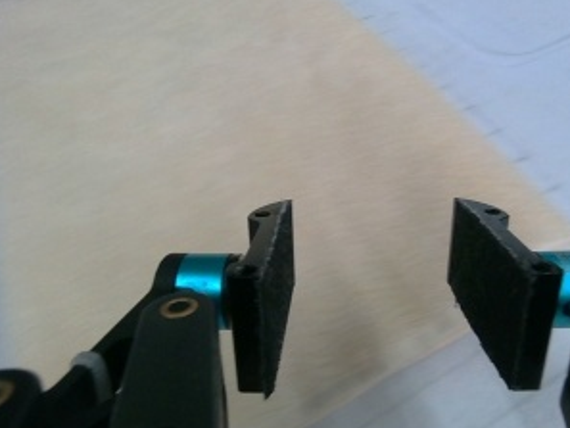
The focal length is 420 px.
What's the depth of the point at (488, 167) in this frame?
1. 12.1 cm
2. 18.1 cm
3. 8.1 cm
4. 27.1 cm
2.
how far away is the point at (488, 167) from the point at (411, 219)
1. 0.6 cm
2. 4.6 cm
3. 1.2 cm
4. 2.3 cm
2.
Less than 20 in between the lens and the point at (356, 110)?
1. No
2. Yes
2.
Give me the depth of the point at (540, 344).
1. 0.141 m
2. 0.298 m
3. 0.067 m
3.
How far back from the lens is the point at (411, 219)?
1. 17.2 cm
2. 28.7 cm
1.
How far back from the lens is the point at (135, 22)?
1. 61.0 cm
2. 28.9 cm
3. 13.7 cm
2.
